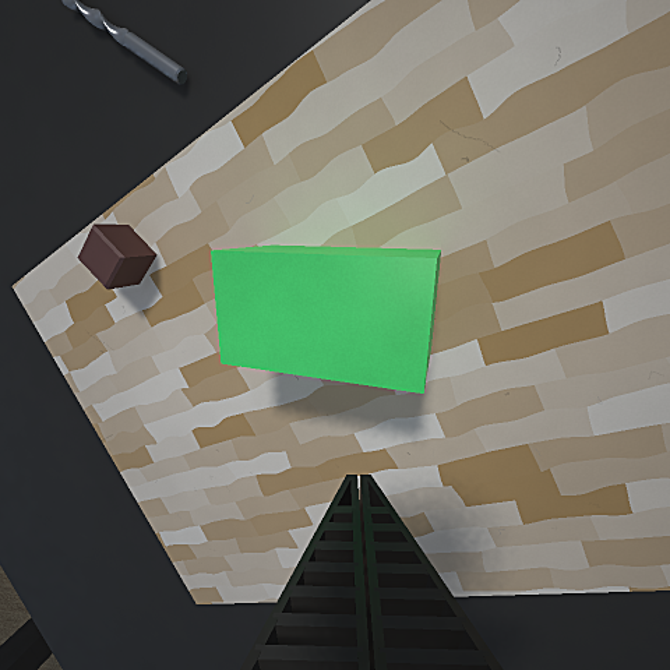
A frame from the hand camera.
**Question:** how much sideways and how much vertical for the gripper to target the drill bit
Use centimetres.
**Answer:** Translate 9.6 cm to the left and 14.1 cm up.

**Question:** what's the side-to-side gap from the fingers to the block @ (328, 311)
Use centimetres.
**Answer:** Maybe 1.0 cm to the left.

**Question:** What lateral offset do the fingertips have to make up to be aligned with the spot at (360, 426), in centimetres?
**Answer:** 0.4 cm to the right, roughly.

